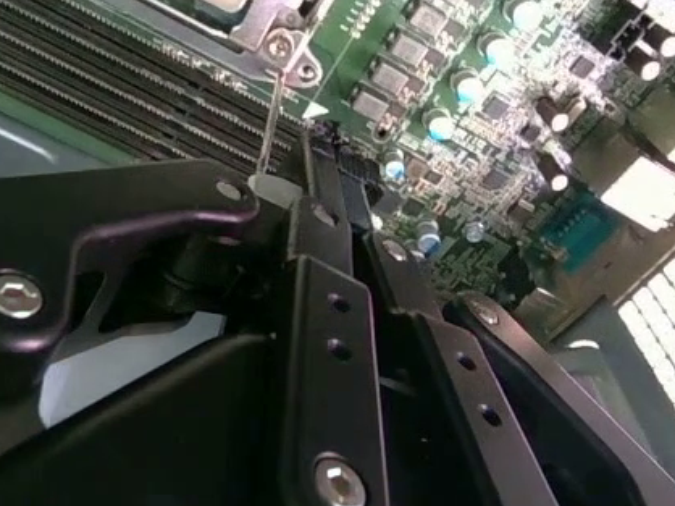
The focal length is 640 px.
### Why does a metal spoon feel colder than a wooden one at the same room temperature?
Metal conducts heat away from your hand faster than wood does.

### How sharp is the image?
Somewhat soft and grainy

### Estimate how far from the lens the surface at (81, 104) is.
approx. 20 centimeters

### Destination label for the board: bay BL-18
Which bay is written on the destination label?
BL-18

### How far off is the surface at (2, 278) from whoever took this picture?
approx. 7 centimeters

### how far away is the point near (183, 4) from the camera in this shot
approx. 18 centimeters

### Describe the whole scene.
Black gripper parts with silver screws fill the lower part of the view. Beyond them is a green circuit board with long dark slots at the upper left and many small chips and round capacitors at the upper right. Bright light shows along the right side.

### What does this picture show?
It shows a black mechanical gripper reaching over a green circuit board covered in electronic components.

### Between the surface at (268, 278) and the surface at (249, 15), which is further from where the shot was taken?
the surface at (249, 15)

